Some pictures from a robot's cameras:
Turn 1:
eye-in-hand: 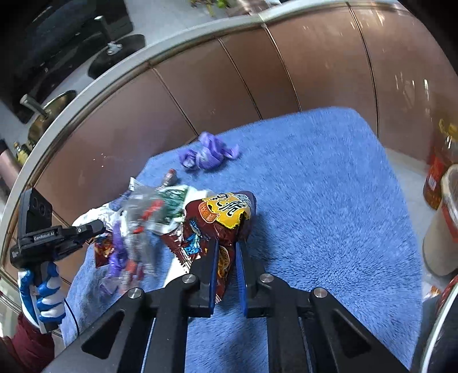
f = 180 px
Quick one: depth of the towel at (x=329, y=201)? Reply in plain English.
The depth at the towel at (x=329, y=201) is 14.9 cm.
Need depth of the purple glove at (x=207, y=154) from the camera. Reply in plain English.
The image puts the purple glove at (x=207, y=154) at a depth of 26.2 cm.
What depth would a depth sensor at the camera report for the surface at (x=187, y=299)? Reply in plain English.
Looking through the camera, the surface at (x=187, y=299) is about 6.7 cm away.
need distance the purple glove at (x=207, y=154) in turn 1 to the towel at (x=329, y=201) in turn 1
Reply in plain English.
Going straight from the purple glove at (x=207, y=154) in turn 1 to the towel at (x=329, y=201) in turn 1 covers 18.4 cm.
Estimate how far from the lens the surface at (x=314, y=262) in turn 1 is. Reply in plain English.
Judging by eye, the surface at (x=314, y=262) in turn 1 is 12.1 cm from the camera.
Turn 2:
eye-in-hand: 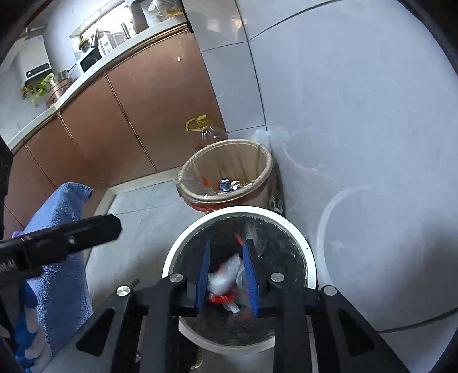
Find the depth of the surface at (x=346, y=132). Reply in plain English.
From where the picture was taken, the surface at (x=346, y=132) is about 9.8 cm away.
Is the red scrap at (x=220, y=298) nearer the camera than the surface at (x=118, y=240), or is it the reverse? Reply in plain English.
Comparing the red scrap at (x=220, y=298) with the surface at (x=118, y=240), the nearer to the camera is the red scrap at (x=220, y=298).
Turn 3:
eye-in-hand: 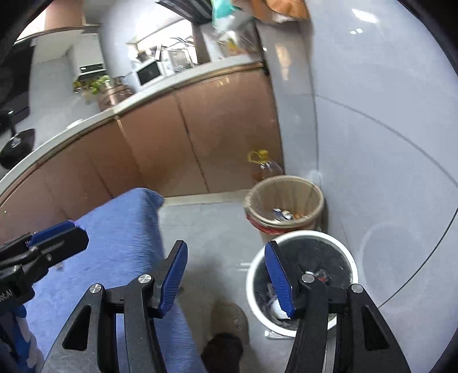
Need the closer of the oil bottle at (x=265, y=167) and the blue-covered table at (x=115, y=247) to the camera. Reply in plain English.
Of the oil bottle at (x=265, y=167) and the blue-covered table at (x=115, y=247), the camera is closer to the blue-covered table.
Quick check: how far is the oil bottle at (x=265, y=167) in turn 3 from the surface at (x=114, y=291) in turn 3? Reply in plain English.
As the crow flies, the oil bottle at (x=265, y=167) in turn 3 to the surface at (x=114, y=291) in turn 3 is 78.8 cm.
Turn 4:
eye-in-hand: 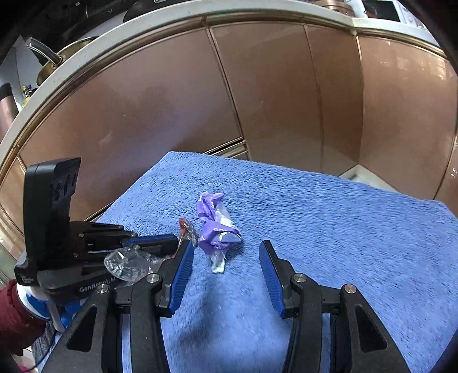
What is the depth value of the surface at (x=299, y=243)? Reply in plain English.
Measured from the camera, the surface at (x=299, y=243) is 14.7 cm away.
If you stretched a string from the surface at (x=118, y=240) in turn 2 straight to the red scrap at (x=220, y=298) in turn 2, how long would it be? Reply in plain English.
Measured in 3D, the distance from the surface at (x=118, y=240) in turn 2 to the red scrap at (x=220, y=298) in turn 2 is 74.8 cm.
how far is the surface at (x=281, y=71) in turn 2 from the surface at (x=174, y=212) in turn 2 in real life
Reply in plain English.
The surface at (x=174, y=212) in turn 2 and the surface at (x=281, y=71) in turn 2 are 75.2 cm apart.
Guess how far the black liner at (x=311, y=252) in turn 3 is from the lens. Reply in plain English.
The camera is separated from the black liner at (x=311, y=252) in turn 3 by 40.6 cm.
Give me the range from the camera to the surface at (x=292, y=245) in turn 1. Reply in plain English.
Along the camera's viewing axis, the surface at (x=292, y=245) in turn 1 is 14.1 cm out.
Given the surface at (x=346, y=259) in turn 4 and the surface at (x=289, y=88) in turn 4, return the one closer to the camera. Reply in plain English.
Comparing the surface at (x=346, y=259) in turn 4 and the surface at (x=289, y=88) in turn 4, the smaller distance from the camera belongs to the surface at (x=346, y=259) in turn 4.
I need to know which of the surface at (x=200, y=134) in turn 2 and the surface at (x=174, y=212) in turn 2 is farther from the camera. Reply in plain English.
Between the surface at (x=200, y=134) in turn 2 and the surface at (x=174, y=212) in turn 2, the greater distance from the camera belongs to the surface at (x=174, y=212) in turn 2.
